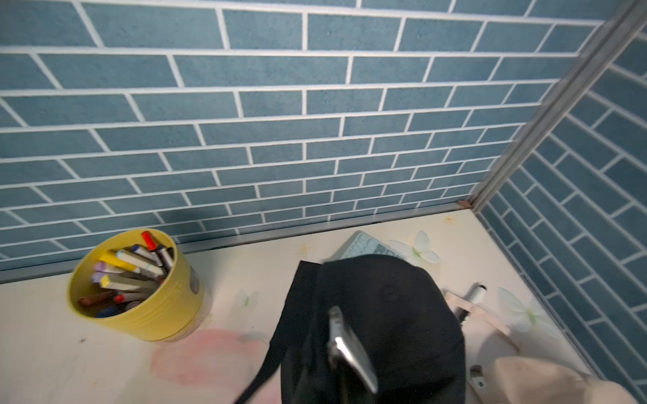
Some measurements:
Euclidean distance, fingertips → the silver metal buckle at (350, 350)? 1.6 cm
